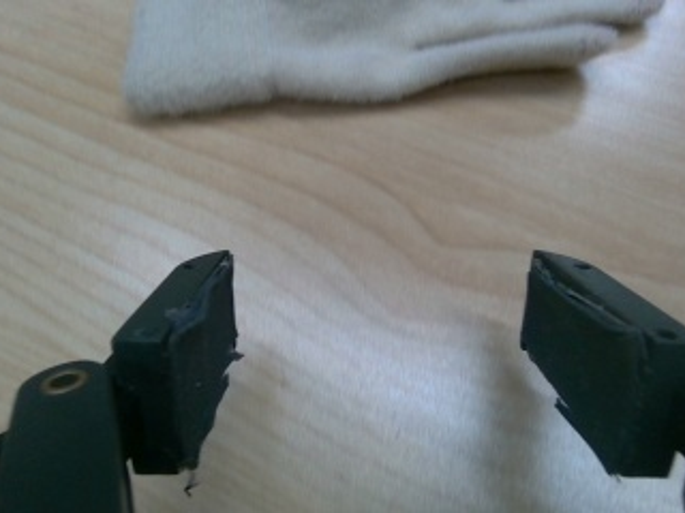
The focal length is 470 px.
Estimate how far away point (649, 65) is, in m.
0.163
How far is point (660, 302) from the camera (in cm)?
12.3
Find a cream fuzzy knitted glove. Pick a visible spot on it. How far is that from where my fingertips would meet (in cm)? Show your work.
Where the fingertips would meet: at (376, 283), depth ~ 11.2 cm
Cream fuzzy knitted glove: at (221, 52), depth ~ 16.4 cm
Ahead = object depth - fingertip depth = 16.4 - 11.2 = 5.2 cm
Right of the fingertips ~ -5.1 cm
Down from the fingertips ~ -7.9 cm
Total distance = sqrt(ahead**2 + right**2 + down**2) = sqrt(5.2**2 + (-5.1)**2 + (-7.9)**2) = 10.7 cm
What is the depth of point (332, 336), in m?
0.121
